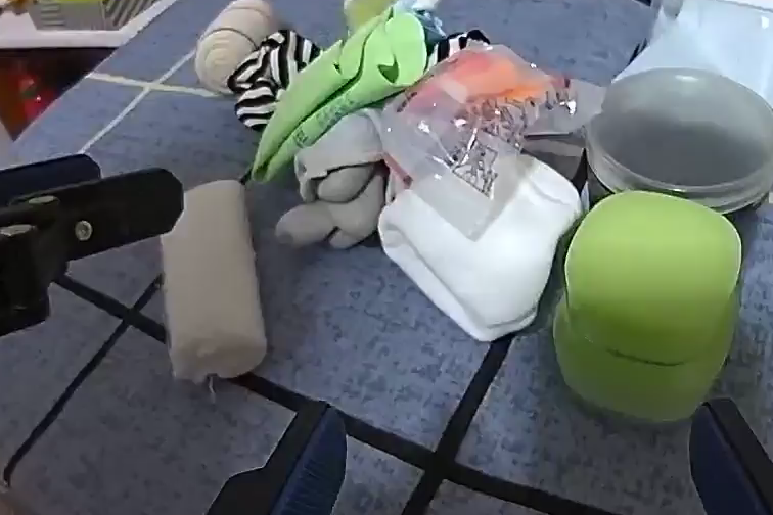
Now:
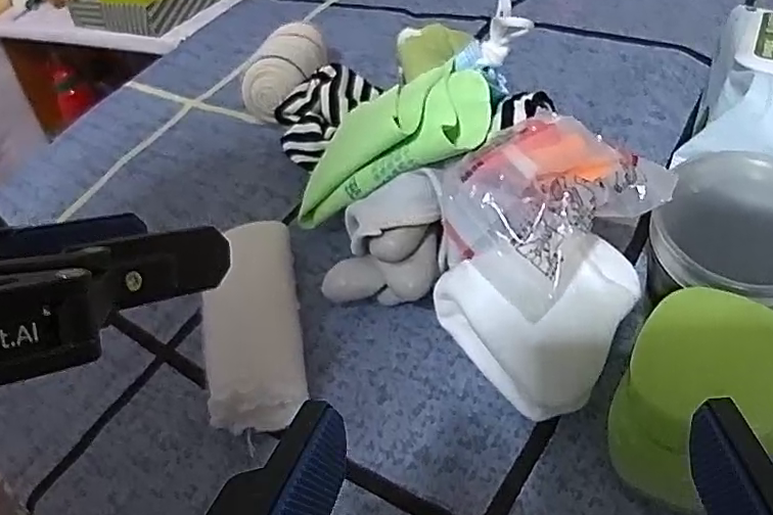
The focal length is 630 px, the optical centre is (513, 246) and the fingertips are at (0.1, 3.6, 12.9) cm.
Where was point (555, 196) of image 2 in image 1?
[486, 116]
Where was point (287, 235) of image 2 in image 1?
[243, 192]
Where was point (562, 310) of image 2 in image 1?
[503, 227]
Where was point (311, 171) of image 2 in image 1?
[263, 130]
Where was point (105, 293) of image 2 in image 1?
[54, 246]
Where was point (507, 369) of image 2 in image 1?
[455, 293]
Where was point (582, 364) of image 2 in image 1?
[526, 280]
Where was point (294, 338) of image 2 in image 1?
[252, 287]
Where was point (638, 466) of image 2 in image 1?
[591, 380]
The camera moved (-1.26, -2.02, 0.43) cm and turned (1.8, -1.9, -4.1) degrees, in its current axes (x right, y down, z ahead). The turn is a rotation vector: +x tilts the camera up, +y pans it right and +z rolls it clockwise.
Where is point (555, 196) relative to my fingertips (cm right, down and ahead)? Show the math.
In image 1: (486, 116)
Lens distortion: small
Corrected for the turn = (486, 116) rotated by (-1.8, 1.9, 4.1) degrees = (516, 136)
Shift in y = 136 - 196 = -60 px
Pixels from centre = 136 - 246 = -110 px
Depth = (focal length * move down - pixels from centre * move ahead) / shift = (630 * (-2.02) - (-110) * 0.43) / (-60) = (-1272.6 - (-47.3)) / (-60) = -1225.3 / (-60) = 20.4 cm
Right of the camera = (x - centre x) * depth / focal length = (555 - 513) * 20.4 / 630 = 1.4 cm
Down from the camera = (y - centre y) * depth / focal length = (196 - 246) * 20.4 / 630 = -1.6 cm
From the fingertips = (right, down, depth) - fingertips = (1.4, -1.6, 20.4) - (0.1, 3.6, 12.9) = (1.3, -5.2, 7.5) cm
Would closing now pinch that exact spot? no
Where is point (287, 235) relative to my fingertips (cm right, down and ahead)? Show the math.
In image 1: (243, 192)
Lens distortion: too large to triangulate
Depth by eye ≈ 27.8 cm
Right of the camera ≈ -10.4 cm
Down from the camera ≈ -0.5 cm
From the fingertips = (right, down, depth) - fingertips = (-10.4, -0.5, 27.8) - (0.1, 3.6, 12.9) = (-10.5, -4.1, 14.9) cm
Would closing now pinch that exact spot? no
